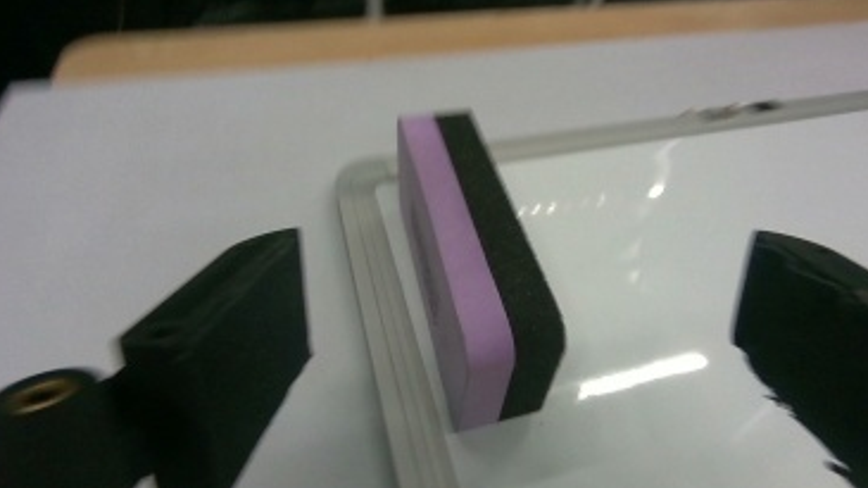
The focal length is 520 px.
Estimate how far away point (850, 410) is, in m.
0.072
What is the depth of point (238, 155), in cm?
26.1
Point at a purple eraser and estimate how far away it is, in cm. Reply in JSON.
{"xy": [467, 317], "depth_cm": 13.5}
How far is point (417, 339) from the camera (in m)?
0.186
